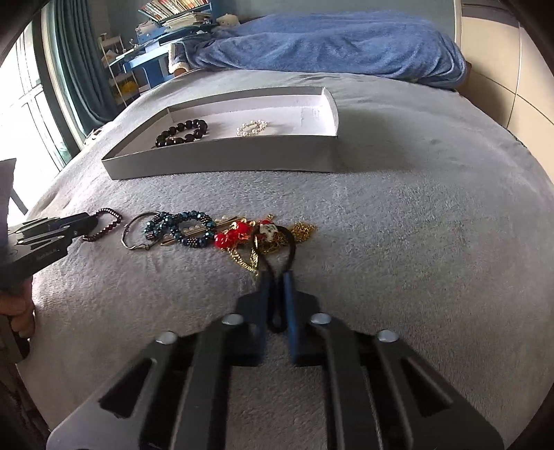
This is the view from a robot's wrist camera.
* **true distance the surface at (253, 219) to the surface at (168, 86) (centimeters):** 79
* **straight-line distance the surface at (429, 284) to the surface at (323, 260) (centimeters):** 7
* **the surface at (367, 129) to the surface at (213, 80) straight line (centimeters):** 65
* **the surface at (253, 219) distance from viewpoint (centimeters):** 16
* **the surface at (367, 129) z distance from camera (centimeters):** 25
